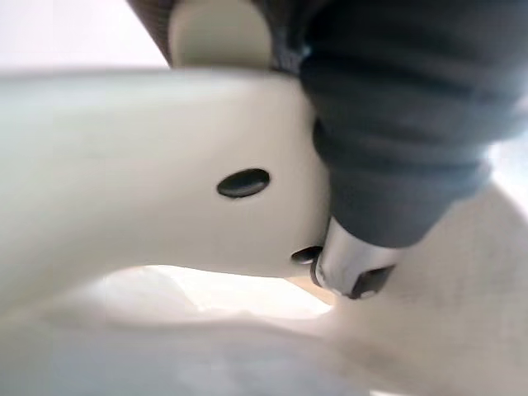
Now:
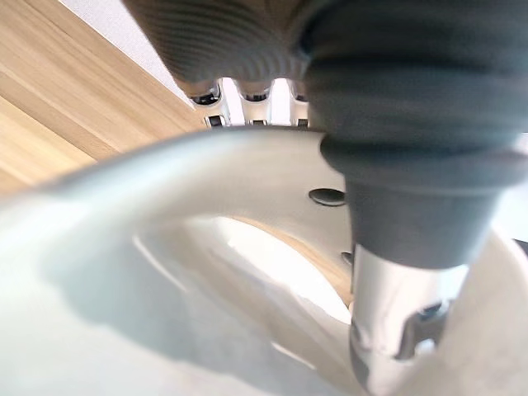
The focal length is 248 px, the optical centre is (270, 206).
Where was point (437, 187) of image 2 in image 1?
moved
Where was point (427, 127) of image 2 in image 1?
on the gripper
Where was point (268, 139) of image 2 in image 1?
moved
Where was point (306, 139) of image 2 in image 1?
moved
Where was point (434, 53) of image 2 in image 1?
on the gripper
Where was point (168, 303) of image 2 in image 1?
out of view
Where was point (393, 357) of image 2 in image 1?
on the gripper
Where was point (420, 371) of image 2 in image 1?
moved
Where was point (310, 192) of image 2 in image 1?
moved
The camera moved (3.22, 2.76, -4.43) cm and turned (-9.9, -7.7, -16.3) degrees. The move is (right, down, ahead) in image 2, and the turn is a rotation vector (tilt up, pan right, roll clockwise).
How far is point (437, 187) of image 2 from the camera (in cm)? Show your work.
Match in image 1: it moved, so can't triangulate
Depth by eye ≈ 4.2 cm
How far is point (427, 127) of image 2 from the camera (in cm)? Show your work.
Match in image 1: it moves with the camera, so can't triangulate
Depth by eye ≈ 3.8 cm
